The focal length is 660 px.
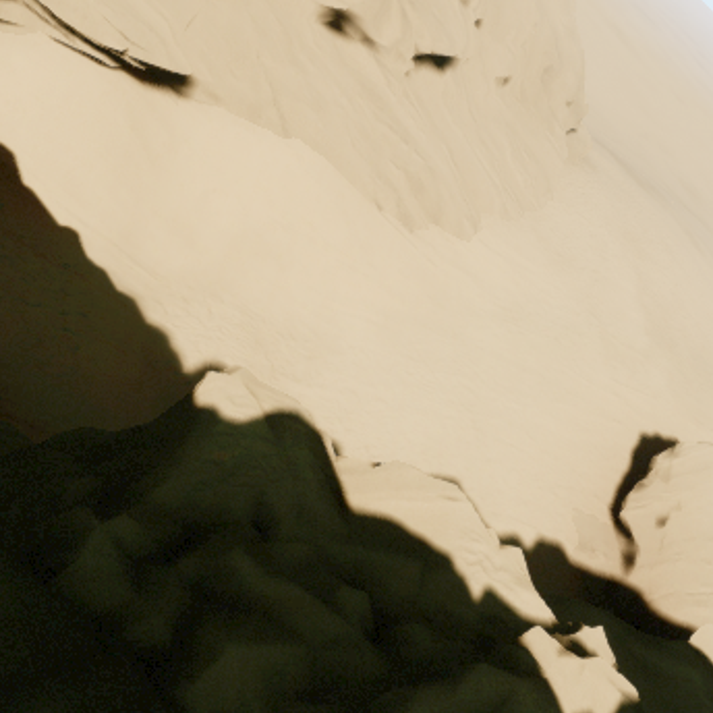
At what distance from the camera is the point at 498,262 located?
31816 millimetres

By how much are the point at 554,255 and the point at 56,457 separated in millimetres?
29610

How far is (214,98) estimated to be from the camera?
23.8 metres

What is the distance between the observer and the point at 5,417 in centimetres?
1680

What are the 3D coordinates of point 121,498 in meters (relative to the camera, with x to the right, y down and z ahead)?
(-2.82, 1.75, 8.38)

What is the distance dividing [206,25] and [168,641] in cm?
2094

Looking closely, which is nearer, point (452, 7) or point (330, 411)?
point (330, 411)

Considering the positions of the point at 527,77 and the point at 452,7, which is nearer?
the point at 452,7

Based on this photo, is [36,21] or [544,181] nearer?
[36,21]

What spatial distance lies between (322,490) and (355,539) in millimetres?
864

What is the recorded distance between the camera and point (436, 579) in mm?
8828

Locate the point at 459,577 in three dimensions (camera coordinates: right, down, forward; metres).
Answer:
(1.44, 3.05, 8.92)

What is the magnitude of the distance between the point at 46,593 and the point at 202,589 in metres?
1.79

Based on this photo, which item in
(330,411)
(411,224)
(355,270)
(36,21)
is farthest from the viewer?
(411,224)

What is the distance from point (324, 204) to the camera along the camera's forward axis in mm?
26002

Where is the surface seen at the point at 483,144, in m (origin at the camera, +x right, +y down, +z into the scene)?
(6.37, -10.35, 32.43)

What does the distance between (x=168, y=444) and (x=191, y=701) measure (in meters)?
3.75

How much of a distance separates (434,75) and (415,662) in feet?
87.8

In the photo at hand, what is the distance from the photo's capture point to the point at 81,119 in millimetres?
21346

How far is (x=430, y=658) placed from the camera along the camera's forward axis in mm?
7450

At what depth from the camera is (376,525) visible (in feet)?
30.7

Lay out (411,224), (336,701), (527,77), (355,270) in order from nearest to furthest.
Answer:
(336,701), (355,270), (411,224), (527,77)

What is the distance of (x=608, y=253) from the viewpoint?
37.9 meters
